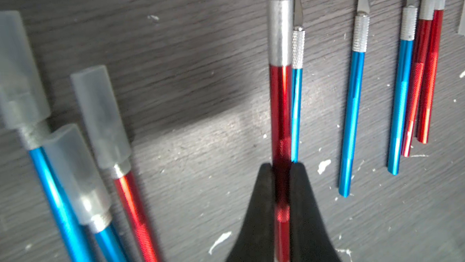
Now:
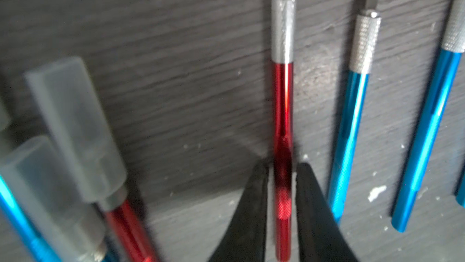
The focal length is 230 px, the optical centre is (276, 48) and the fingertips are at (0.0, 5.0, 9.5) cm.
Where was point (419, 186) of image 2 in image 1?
[353, 157]
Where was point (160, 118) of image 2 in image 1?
[156, 108]
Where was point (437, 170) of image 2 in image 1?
[368, 145]
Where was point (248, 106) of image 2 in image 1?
[220, 97]
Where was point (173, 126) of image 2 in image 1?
[165, 114]
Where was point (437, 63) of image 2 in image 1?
[351, 61]
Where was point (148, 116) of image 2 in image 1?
[147, 107]
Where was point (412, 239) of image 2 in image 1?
[359, 208]
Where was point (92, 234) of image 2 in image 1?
[103, 199]
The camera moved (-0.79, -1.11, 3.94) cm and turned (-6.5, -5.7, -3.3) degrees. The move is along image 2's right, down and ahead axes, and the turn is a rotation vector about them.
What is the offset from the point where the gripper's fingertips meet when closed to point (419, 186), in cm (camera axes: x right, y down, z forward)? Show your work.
Same point in image 1: (353, 157)
Lens distortion: small
Without the rotation = (353, 157) rotated by (6.5, 5.7, 3.3) degrees = (369, 135)
Shift in y = 135 - 186 = -51 px
Pixels from centre = 135 - 48 = 87 px
Depth = (focal length × move down - pixels from centre × move ahead) / shift = (230 × (-1.11) - 87 × 3.94) / (-51) = (-255.3 - 342.78) / (-51) = -598.08 / (-51) = 11.7 cm
Right of the camera ≈ 7.3 cm
Down from the camera ≈ 6.6 cm
Offset = (right, down, depth) - fingertips = (7.3, 6.6, 11.7) - (0.0, 5.0, 9.5) = (7.3, 1.6, 2.2) cm
Between the fingers? no
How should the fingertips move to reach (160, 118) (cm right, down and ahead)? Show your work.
Same point in image 1: (156, 108)
Lens distortion: small
Without the rotation = (156, 108) rotated by (6.5, 5.7, 3.3) degrees = (184, 73)
Shift in y = 73 - 118 = -45 px
Pixels from centre = 73 - 48 = 25 px
Depth = (focal length × move down - pixels from centre × move ahead) / shift = (230 × (-1.11) - 25 × 3.94) / (-45) = (-255.3 - 98.5) / (-45) = -353.8 / (-45) = 7.9 cm
Right of the camera ≈ -4.0 cm
Down from the camera ≈ 2.2 cm
Offset = (right, down, depth) - fingertips = (-4.0, 2.2, 7.9) - (0.0, 5.0, 9.5) = (-4.0, -2.8, -1.6) cm
Between the fingers? no
